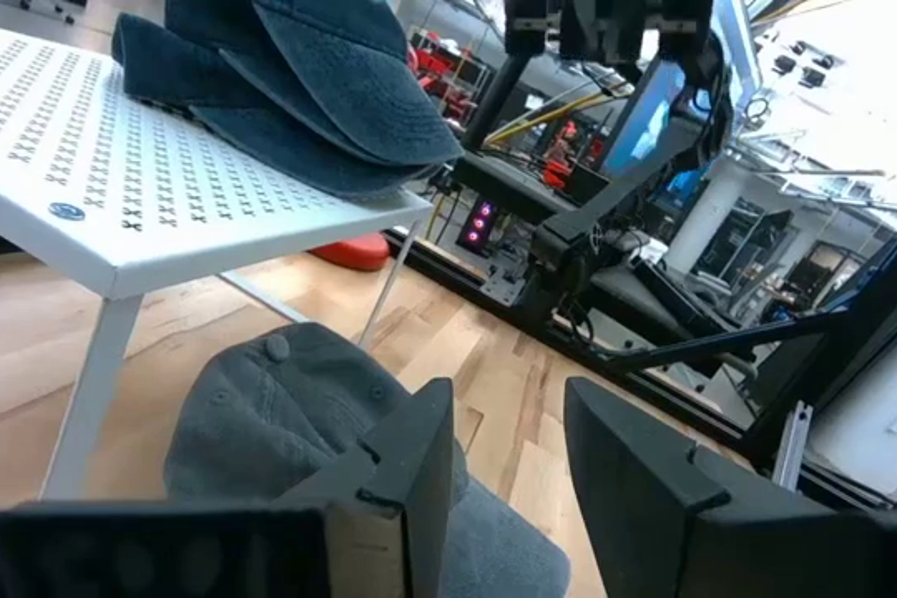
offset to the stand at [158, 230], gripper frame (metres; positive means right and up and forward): [-0.113, 0.017, 0.082]
